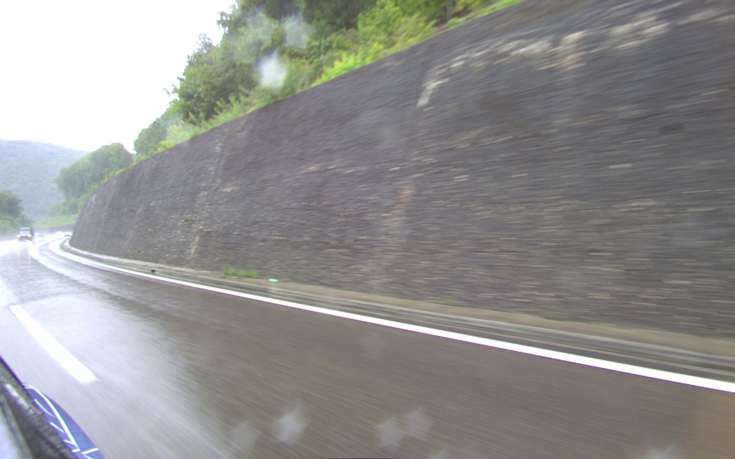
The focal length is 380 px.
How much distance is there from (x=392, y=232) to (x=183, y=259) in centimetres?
1066

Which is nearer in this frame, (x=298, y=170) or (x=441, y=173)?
(x=441, y=173)

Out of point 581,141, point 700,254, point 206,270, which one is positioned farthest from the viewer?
point 206,270

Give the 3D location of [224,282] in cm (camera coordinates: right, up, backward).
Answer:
(-407, -155, -1133)

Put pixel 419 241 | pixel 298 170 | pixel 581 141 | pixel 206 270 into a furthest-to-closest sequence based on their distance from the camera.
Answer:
pixel 206 270
pixel 298 170
pixel 419 241
pixel 581 141

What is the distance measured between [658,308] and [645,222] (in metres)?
1.20

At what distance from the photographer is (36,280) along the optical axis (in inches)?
496

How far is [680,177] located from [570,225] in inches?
60.2

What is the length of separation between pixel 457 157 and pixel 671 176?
3.54 metres

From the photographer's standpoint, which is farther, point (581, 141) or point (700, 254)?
point (581, 141)

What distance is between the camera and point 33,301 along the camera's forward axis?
8485 mm

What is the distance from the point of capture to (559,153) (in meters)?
6.57

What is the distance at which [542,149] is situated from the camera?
6.86m

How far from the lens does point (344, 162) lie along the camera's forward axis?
1026cm

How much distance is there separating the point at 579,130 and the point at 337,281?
5805 mm

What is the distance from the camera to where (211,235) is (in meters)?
14.4

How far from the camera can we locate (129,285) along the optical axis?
36.2 ft

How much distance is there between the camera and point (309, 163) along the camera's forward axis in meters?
11.4

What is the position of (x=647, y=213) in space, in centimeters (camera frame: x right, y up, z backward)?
(417, 21, -558)

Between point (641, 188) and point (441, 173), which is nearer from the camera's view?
point (641, 188)

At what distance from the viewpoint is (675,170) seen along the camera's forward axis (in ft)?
17.9

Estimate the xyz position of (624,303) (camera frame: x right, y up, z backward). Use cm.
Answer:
(375, -105, -544)

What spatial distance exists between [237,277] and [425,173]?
7.10 metres
